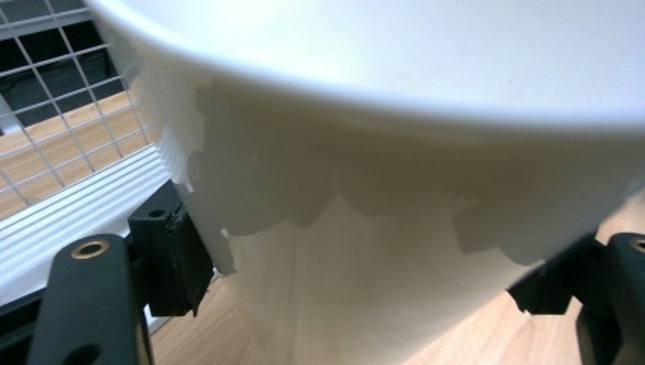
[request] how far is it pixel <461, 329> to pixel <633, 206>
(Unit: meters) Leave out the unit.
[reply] 0.234
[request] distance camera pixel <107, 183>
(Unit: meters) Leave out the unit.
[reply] 0.271
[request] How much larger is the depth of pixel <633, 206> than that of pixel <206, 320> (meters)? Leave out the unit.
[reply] 0.097
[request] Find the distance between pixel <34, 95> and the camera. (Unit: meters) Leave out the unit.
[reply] 1.441
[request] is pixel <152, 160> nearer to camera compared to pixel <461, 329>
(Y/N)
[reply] N
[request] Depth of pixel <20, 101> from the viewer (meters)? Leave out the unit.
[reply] 1.403
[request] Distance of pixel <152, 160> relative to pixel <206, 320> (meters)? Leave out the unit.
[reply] 0.155
